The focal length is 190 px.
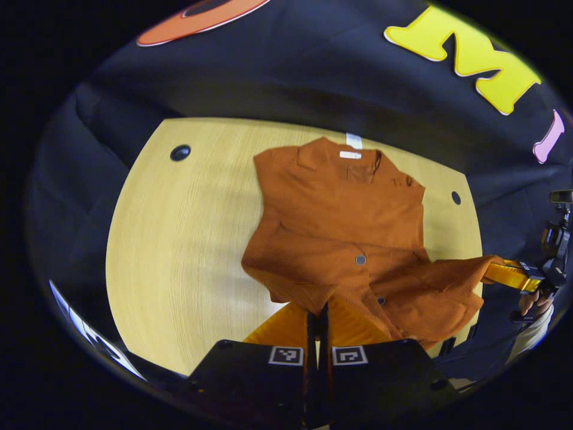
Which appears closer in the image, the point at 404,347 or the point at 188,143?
the point at 404,347

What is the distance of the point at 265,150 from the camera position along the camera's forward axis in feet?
1.458

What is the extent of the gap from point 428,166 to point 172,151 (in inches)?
31.56

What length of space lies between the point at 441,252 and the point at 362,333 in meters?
0.526

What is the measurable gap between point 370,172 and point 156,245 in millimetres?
562

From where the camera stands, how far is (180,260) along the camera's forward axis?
1.169 ft

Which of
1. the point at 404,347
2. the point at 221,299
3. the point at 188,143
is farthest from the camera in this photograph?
the point at 188,143

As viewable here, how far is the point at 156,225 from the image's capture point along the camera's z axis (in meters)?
0.374

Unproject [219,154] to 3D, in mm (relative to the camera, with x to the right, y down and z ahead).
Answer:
(-172, -171, 440)

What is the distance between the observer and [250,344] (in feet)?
0.228

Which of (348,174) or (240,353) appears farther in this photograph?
(348,174)

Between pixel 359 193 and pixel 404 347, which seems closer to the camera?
pixel 404 347

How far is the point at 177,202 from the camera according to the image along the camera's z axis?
0.396m

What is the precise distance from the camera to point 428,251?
406mm

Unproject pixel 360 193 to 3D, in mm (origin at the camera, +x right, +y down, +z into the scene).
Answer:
(168, -58, 411)

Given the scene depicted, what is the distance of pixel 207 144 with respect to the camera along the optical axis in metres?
0.444

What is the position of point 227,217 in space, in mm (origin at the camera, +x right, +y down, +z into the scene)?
(-127, 6, 396)

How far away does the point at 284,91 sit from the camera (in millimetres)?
310

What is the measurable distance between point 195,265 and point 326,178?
35.5 cm

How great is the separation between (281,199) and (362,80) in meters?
0.320

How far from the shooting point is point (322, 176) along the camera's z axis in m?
0.415

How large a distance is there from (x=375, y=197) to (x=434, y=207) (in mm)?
249

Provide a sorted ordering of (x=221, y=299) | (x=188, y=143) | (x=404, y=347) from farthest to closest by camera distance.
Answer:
(x=188, y=143) → (x=221, y=299) → (x=404, y=347)
